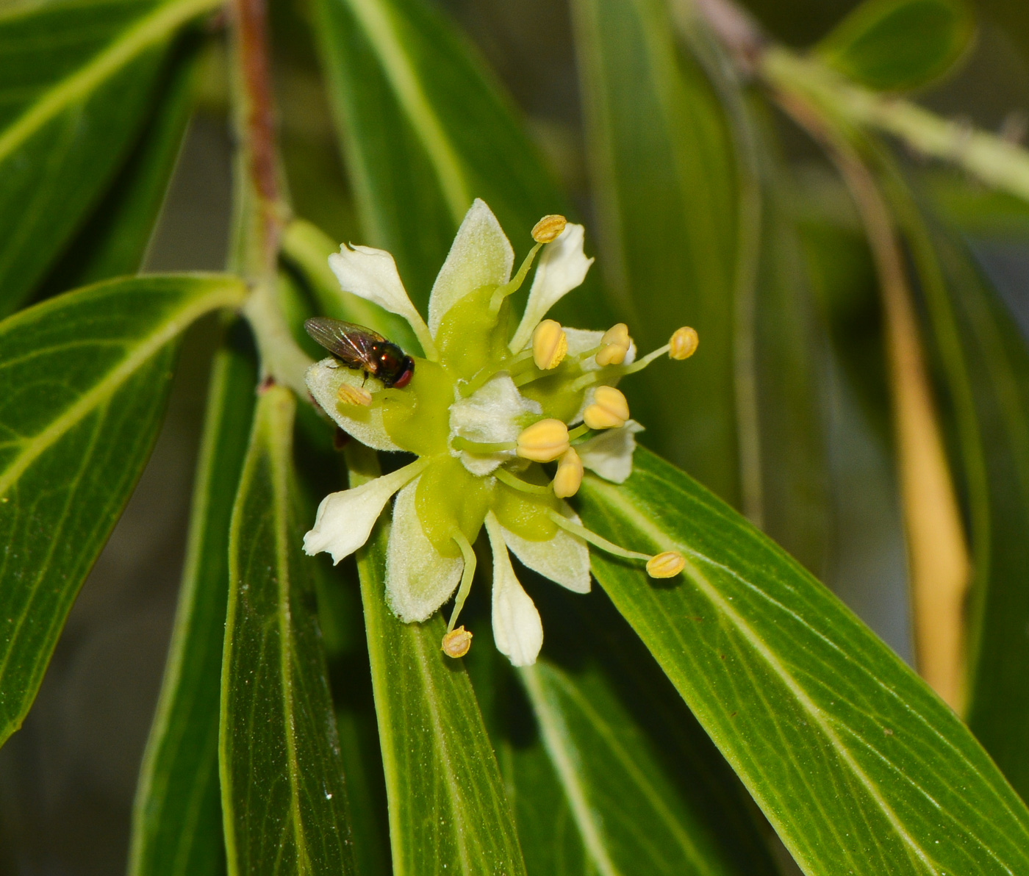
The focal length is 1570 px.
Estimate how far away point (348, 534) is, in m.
0.049
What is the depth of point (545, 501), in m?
0.051
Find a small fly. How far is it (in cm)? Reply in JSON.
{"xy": [362, 350], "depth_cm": 4.9}
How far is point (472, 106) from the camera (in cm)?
7.4
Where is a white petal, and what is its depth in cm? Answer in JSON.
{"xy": [512, 606], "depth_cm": 5.1}
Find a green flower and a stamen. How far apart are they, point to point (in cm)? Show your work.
Green flower: at (485, 431), depth ≈ 4.9 cm
Stamen: at (653, 562), depth ≈ 5.0 cm
Gap across the image ≈ 0.7 cm
Depth gap = 5.0 − 4.9 = 0.1 cm
Total distance = √(gap across the image² + depth gap²) = √(0.7² + 0.1²) = 0.7 cm
